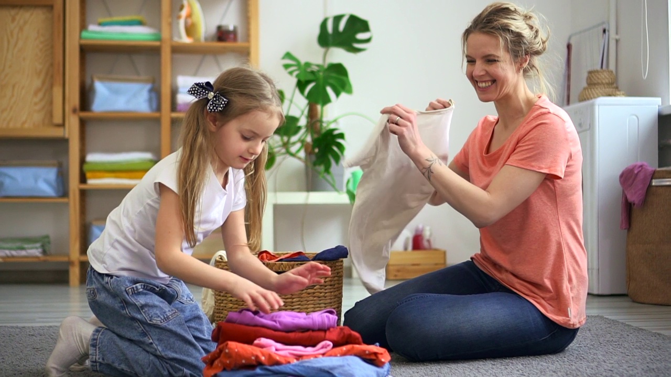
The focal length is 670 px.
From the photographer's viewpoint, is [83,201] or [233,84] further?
[83,201]

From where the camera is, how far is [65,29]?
12.8ft

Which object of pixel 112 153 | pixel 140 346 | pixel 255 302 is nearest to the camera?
pixel 255 302

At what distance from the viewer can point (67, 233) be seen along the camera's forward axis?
4.14 metres

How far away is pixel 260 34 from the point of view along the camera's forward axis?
4.24 metres

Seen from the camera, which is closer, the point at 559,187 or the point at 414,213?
the point at 559,187

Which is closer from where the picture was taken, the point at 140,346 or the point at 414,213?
the point at 140,346

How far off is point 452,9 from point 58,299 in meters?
2.92

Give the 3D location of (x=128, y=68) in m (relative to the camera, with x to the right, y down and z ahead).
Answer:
(-1.28, -0.74, 4.16)

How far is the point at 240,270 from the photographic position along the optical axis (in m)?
1.71

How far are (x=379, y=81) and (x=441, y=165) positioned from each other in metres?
2.56

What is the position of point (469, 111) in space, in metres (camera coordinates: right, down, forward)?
(0.88, -0.50, 4.39)

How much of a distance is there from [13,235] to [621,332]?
11.3 ft

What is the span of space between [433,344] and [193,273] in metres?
0.70

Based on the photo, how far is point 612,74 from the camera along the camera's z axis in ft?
11.8

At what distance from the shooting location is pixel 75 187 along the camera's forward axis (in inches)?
152

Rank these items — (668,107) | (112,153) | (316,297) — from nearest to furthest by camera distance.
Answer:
(316,297) → (668,107) → (112,153)

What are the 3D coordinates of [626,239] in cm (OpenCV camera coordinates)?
(142, 25, 329)

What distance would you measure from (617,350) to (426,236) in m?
2.23

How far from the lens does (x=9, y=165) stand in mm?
3902

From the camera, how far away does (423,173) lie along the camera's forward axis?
1.86 metres

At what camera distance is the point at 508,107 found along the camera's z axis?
1.96 metres

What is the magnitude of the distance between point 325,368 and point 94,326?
0.69 meters
